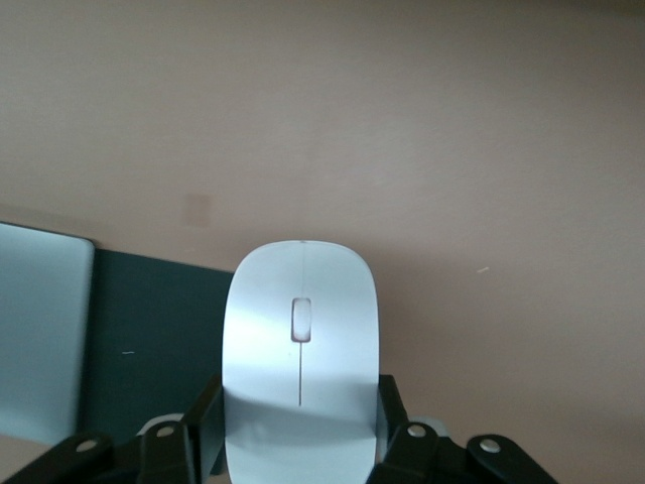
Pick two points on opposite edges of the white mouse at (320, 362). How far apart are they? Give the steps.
Real size ≈ 5.9 cm
Opposite edges: (223, 362), (378, 362)
Apparent size = 378 - 223 = 155 px
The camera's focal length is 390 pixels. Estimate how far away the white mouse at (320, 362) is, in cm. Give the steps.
Distance from the camera = focal length × real size / apparent size = 390 × 5.9 / 155 = 14.8 cm
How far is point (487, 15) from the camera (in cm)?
32.4
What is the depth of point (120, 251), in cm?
37.0
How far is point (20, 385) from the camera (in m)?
0.381
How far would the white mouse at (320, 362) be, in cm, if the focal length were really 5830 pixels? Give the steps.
Distance from the camera = focal length × real size / apparent size = 5830 × 5.9 / 155 = 221.9 cm
